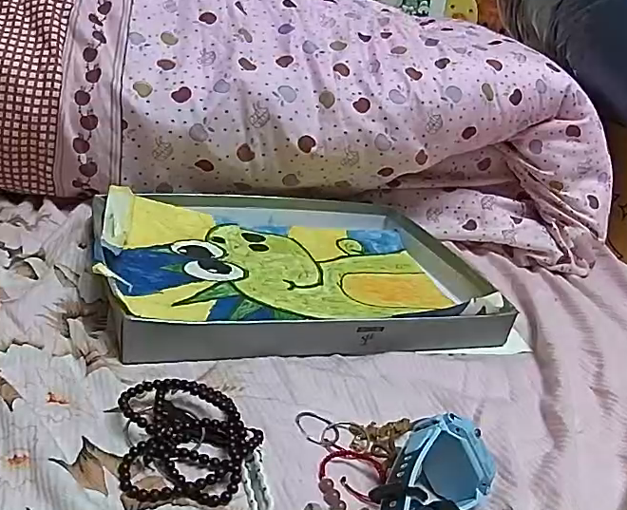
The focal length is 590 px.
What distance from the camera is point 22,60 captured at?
0.524 meters

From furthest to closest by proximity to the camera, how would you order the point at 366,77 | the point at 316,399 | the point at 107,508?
the point at 366,77, the point at 316,399, the point at 107,508

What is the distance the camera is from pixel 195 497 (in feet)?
0.876

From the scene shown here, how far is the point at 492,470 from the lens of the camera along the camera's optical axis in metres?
0.305

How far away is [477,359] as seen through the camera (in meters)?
0.475

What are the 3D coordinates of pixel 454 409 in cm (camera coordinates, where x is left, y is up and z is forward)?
(-10.3, -10.5, 39.7)

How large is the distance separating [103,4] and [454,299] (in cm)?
48.7

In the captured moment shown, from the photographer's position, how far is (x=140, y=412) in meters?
0.320

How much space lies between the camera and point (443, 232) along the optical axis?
71.9 cm

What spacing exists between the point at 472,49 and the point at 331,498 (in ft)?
1.865

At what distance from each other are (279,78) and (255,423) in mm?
388

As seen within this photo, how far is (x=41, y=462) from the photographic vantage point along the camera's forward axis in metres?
0.256

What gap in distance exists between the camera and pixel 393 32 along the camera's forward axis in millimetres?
698

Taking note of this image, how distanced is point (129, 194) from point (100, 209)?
3.3 centimetres

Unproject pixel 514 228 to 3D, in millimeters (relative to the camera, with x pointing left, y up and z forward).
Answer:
(-259, 40, 719)

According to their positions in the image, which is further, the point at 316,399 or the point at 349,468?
the point at 316,399

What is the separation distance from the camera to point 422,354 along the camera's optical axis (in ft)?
1.504

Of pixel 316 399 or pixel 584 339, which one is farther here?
pixel 584 339

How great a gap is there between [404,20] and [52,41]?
17.67 inches

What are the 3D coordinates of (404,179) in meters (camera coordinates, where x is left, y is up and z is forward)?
(-0.118, 0.097, 0.742)

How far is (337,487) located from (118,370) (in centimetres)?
16.1

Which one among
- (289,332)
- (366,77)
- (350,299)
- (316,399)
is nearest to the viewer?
(316,399)

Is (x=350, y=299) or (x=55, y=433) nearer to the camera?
(x=55, y=433)
